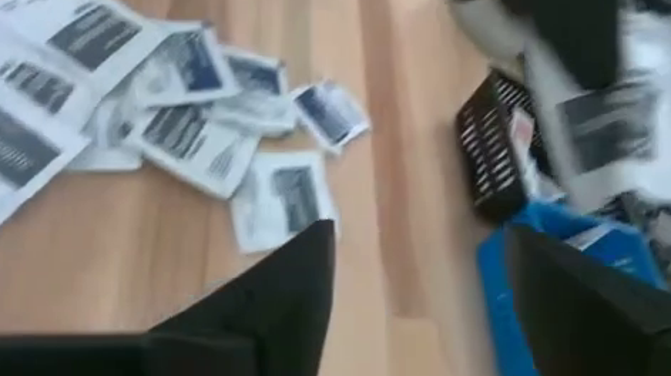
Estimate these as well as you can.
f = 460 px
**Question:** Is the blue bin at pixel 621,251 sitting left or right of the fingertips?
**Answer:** right

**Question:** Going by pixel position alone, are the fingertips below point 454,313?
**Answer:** no

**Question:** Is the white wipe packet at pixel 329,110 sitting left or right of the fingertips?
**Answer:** left

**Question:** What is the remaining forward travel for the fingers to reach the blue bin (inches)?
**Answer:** 8.7 in

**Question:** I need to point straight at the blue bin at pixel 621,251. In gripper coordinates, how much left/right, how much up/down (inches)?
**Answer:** right 7.2 in, down 5.5 in

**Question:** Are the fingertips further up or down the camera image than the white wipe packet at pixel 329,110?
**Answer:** down

